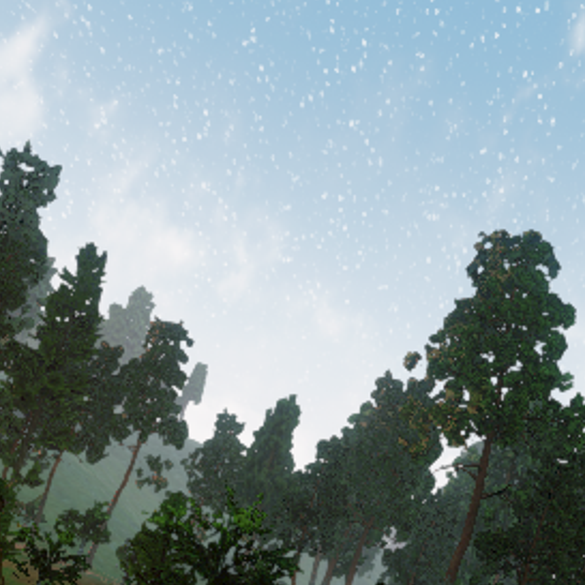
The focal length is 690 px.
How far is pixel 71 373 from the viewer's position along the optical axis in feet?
245

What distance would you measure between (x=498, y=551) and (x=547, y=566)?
17.1 ft

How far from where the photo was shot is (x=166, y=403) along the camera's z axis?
248ft

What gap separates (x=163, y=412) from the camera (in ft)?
244

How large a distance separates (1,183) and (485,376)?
2193 inches

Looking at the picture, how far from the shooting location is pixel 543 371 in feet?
242

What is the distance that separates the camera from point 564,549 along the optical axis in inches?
2673

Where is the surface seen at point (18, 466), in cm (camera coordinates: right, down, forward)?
(-2803, 1765, 6513)

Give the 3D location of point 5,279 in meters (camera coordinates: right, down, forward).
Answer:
(-30.43, -1.10, 71.12)

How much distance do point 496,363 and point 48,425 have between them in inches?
1859

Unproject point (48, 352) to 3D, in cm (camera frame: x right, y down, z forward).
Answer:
(-2491, 624, 6752)

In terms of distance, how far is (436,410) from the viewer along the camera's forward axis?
75.9 m

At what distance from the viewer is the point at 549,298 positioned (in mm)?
78474

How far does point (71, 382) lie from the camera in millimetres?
68722

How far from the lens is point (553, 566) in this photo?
7104 centimetres
